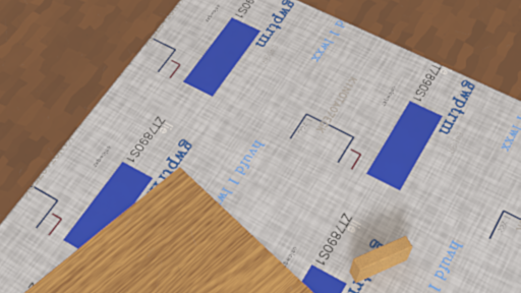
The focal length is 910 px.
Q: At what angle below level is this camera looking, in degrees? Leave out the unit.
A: 59
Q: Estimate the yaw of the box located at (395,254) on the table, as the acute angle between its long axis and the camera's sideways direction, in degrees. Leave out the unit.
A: 26
